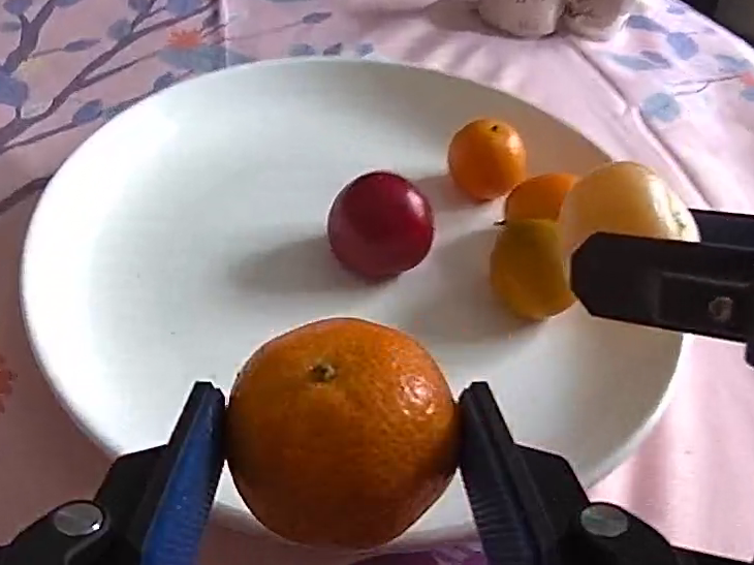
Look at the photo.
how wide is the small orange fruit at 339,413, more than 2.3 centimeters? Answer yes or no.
yes
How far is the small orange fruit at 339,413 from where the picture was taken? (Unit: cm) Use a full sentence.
Measured from the camera, the small orange fruit at 339,413 is 10.7 centimeters away.
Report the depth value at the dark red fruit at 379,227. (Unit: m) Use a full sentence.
Relative to the camera, the dark red fruit at 379,227 sits at a depth of 0.235 meters.
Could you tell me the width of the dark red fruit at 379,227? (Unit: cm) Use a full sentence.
The estimated width of the dark red fruit at 379,227 is 4.0 centimeters.
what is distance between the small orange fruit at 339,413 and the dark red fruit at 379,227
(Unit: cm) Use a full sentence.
In the real scene, the small orange fruit at 339,413 and the dark red fruit at 379,227 are separated by 13.4 centimeters, point to point.
